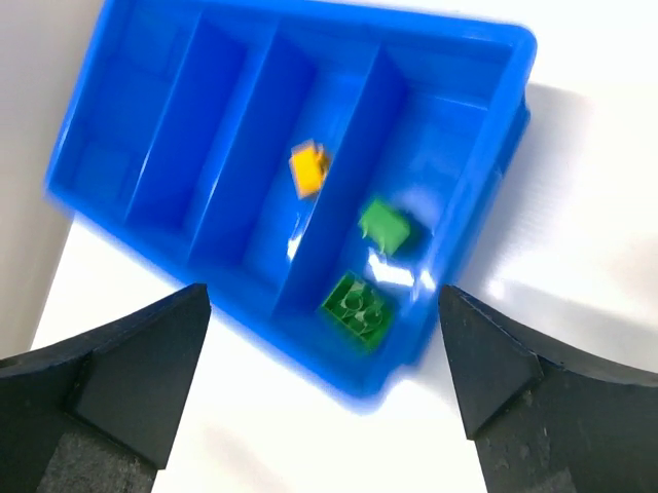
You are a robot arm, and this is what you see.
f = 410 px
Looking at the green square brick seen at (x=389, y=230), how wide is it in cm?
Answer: 2 centimetres
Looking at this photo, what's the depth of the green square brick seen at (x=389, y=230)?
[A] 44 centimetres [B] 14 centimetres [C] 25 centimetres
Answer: [C]
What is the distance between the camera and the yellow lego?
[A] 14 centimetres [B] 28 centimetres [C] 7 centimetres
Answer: [B]
